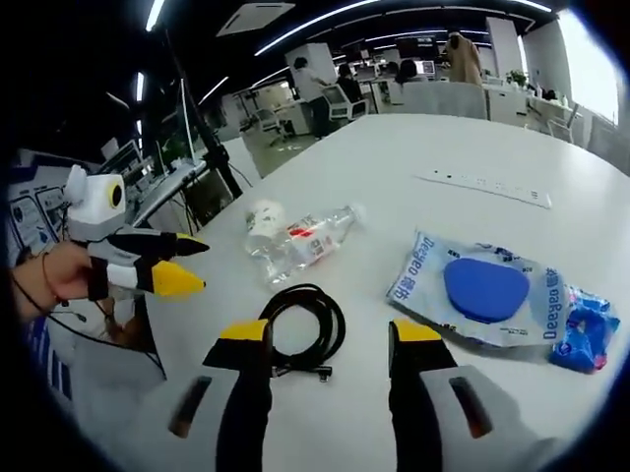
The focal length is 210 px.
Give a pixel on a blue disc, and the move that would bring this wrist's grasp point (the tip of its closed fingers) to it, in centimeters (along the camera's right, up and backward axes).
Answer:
(484, 287), offset (15.9, -0.7, -4.0)

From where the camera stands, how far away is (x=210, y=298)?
298 millimetres

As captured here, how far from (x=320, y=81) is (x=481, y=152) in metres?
3.289

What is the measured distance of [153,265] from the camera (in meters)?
0.129

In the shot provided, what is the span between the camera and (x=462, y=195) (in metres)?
0.312

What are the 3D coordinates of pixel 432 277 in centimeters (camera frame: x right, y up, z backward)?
(12.3, -5.5, -21.2)

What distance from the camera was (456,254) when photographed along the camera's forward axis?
0.220 metres

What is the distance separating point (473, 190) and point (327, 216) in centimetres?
28.1

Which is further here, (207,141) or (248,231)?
(207,141)

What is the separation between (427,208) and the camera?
1.027 ft

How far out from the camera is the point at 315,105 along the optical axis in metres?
3.091

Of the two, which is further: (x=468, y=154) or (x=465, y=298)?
(x=468, y=154)

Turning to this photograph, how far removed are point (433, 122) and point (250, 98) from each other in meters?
5.389

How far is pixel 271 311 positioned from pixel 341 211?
168 millimetres

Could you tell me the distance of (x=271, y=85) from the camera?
433.2 cm

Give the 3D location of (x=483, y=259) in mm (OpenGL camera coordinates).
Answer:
(194, -36, -199)

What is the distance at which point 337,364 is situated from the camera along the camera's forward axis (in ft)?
0.592

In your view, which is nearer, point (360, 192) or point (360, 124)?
point (360, 192)
